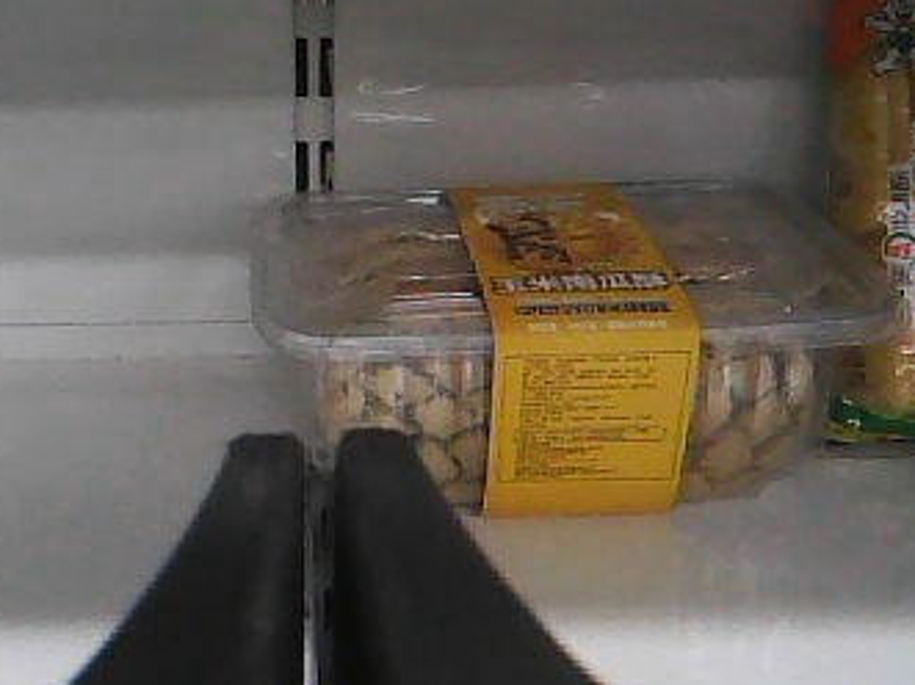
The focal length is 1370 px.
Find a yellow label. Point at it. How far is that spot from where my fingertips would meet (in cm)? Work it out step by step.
Where the fingertips would meet: pixel (317, 531), depth ~ 12.0 cm
Yellow label: pixel (576, 335), depth ~ 48.4 cm
Ahead = object depth - fingertip depth = 48.4 - 12.0 = 36.4 cm
Right of the fingertips ~ 9.2 cm
Down from the fingertips ~ 2.2 cm
Distance = sqrt(ahead**2 + right**2 + down**2) = sqrt(36.4**2 + 9.2**2 + 2.2**2) = 37.6 cm
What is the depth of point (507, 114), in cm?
62.7
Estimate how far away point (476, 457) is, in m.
0.518
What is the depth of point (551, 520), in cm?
52.6
